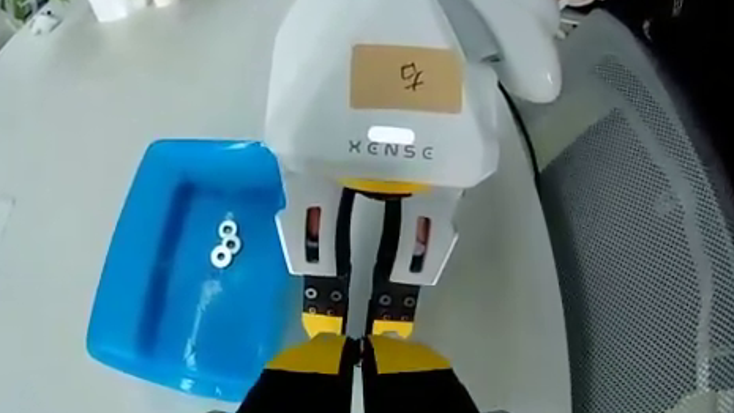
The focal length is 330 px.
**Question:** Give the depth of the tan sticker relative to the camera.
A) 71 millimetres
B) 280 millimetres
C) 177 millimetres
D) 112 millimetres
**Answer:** A) 71 millimetres

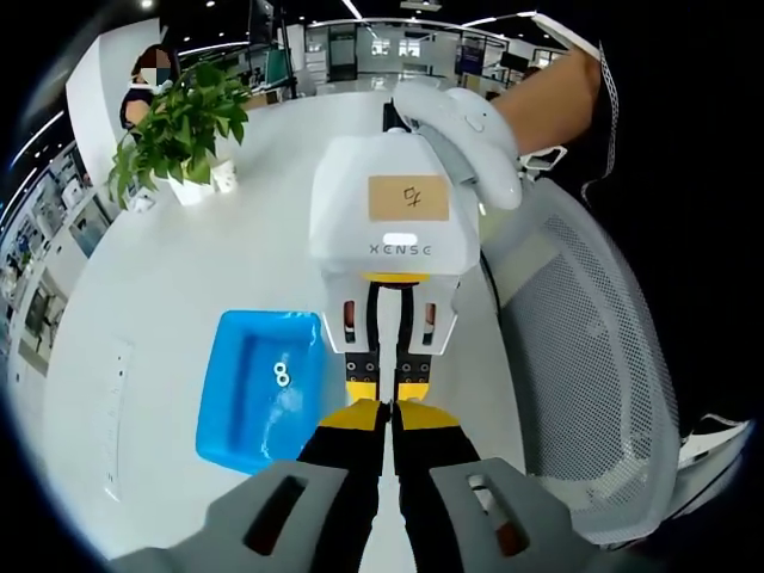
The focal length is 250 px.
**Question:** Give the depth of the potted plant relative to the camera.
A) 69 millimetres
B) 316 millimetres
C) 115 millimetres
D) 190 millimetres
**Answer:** B) 316 millimetres

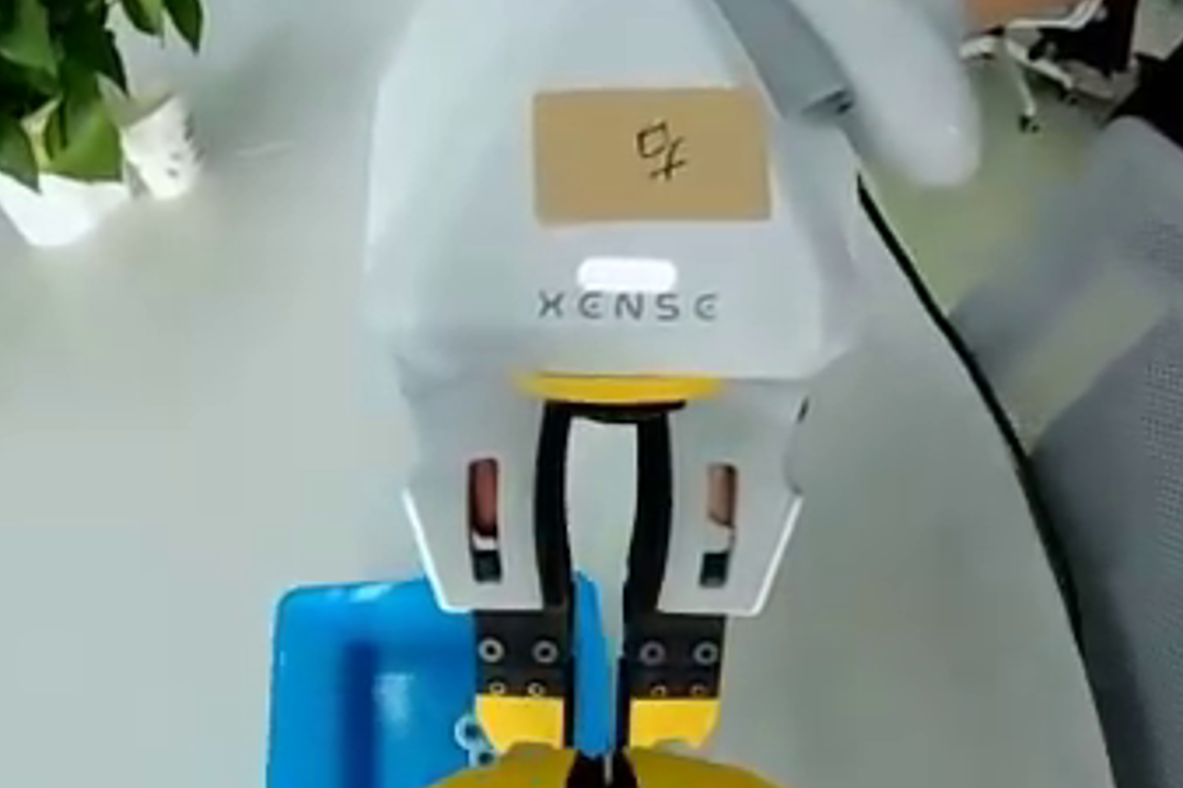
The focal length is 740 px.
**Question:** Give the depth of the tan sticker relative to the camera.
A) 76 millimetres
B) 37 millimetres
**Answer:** A) 76 millimetres

